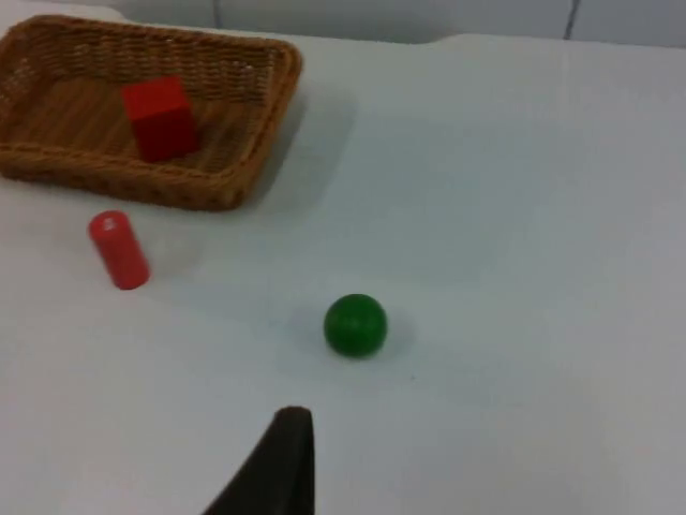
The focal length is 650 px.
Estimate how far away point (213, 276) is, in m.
0.513
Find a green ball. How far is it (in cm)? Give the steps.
Location: (354, 325)
Edges: (324, 326), (387, 326)
Apparent size = 387 - 324 = 63 px
True size ~ 4.3 cm
Depth = focal length * true size / apparent size = 650 * 4.3 / 63 = 44.4 cm
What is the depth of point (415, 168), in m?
0.584
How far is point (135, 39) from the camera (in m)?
0.634
